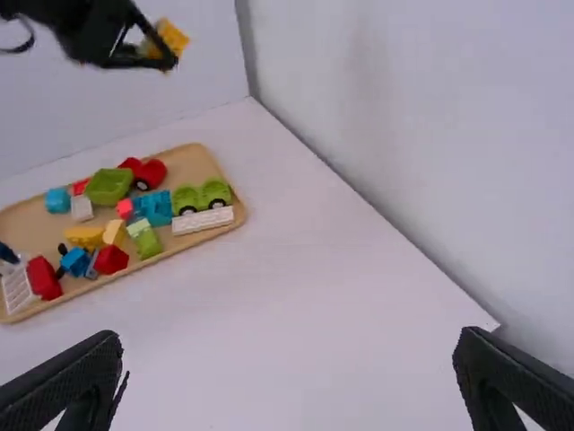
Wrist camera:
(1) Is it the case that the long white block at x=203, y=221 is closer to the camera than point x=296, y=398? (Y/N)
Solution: N
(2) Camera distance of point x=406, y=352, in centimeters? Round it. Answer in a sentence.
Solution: The distance between the lens and point x=406, y=352 is 40 centimeters.
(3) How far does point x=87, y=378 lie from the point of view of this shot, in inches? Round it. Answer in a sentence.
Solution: Point x=87, y=378 is at a depth of 3 inches.
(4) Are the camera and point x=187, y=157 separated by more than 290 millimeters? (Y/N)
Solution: Y
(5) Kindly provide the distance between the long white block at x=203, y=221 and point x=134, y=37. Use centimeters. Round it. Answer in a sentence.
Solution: distance from the long white block at x=203, y=221 to point x=134, y=37 is roughly 39 centimeters
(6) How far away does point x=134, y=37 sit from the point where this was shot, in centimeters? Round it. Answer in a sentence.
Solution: The estimated depth of point x=134, y=37 from the camera is 65 centimeters.
